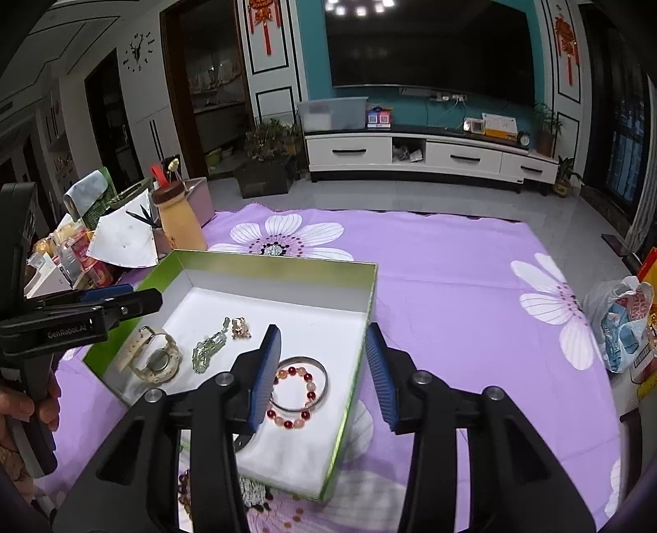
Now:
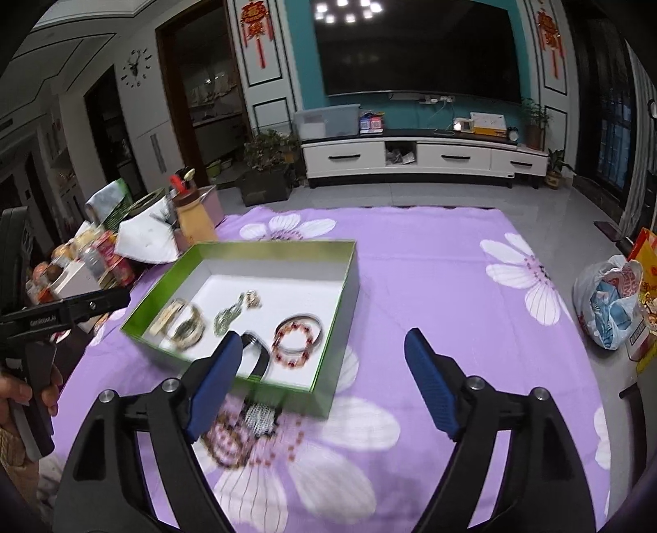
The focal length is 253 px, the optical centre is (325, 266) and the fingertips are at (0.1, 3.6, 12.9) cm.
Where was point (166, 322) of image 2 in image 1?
[134, 354]
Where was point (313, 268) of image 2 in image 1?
[317, 293]
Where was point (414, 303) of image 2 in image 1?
[440, 341]
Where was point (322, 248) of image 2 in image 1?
[330, 269]
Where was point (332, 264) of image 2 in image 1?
[343, 290]
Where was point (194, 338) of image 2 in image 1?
[168, 373]
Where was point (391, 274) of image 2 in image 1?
[411, 301]
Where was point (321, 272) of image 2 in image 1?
[328, 298]
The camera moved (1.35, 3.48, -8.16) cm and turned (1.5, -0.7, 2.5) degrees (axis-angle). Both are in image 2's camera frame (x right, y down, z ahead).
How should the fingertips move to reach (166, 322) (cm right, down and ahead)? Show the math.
In image 1: (134, 354)
Lens distortion: too large to triangulate
Depth ~ 27.2 cm
Right of the camera ~ -20.2 cm
Down from the camera ~ 7.1 cm
From the fingertips = (right, down, depth) - fingertips = (-20.2, 7.1, 27.2) - (0.1, 3.6, 12.9) = (-20.3, 3.5, 14.3) cm
Between the fingers? no
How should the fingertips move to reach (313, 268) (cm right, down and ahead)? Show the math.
In image 1: (317, 293)
Lens distortion: small
Corrected for the turn = (317, 293) rotated by (-1.5, 0.7, -2.5) degrees = (321, 300)
Parallax in y = 300 - 268 = 32 px
Pixels from centre = 300 - 266 = 34 px
Depth = (focal length * move down - pixels from centre * move ahead) / parallax = (253 * 3.48 - 34 * (-8.16)) / 32 = (880.44 - (-277.44)) / 32 = 1157.88 / 32 = 36.2 cm
Right of the camera = (x - centre x) * depth / focal length = (313 - 325) * 36.2 / 253 = -1.7 cm
Down from the camera = (y - centre y) * depth / focal length = (268 - 266) * 36.2 / 253 = 0.3 cm
From the fingertips = (right, down, depth) - fingertips = (-1.7, 0.3, 36.2) - (0.1, 3.6, 12.9) = (-1.8, -3.3, 23.3) cm
Between the fingers? no
